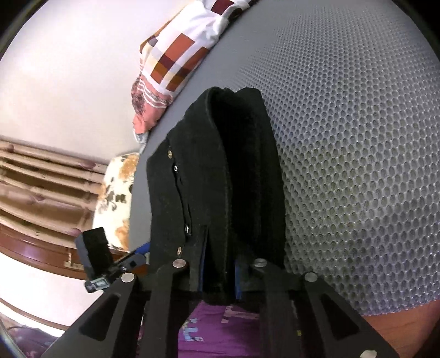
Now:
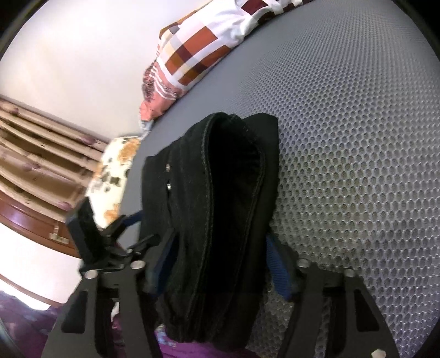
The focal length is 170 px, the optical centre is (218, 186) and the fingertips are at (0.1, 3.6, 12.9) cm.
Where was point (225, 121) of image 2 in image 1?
[220, 94]
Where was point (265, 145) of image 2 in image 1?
[261, 119]
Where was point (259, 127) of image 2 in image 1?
[251, 100]
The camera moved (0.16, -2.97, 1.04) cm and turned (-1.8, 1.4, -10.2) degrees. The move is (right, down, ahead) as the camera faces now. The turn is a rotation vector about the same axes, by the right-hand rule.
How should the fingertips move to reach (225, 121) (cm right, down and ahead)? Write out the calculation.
Same point in image 1: (220, 94)
Lens distortion: too large to triangulate
Estimated depth ≈ 11.6 cm
Right of the camera ≈ 0.5 cm
Down from the camera ≈ -4.7 cm
From the fingertips = (right, down, depth) - fingertips = (0.5, -4.7, 11.6) - (0.1, 3.6, 12.9) = (0.4, -8.3, -1.3) cm
If I closed now, would that point be between the fingertips? no
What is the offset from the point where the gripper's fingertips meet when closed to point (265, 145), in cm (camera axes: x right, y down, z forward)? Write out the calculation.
Same point in image 1: (261, 119)
Lens distortion: too large to triangulate
Estimated depth ≈ 14.0 cm
Right of the camera ≈ 4.1 cm
Down from the camera ≈ -3.5 cm
From the fingertips = (right, down, depth) - fingertips = (4.1, -3.5, 14.0) - (0.1, 3.6, 12.9) = (4.0, -7.1, 1.1) cm
If I closed now, would that point be between the fingertips? no
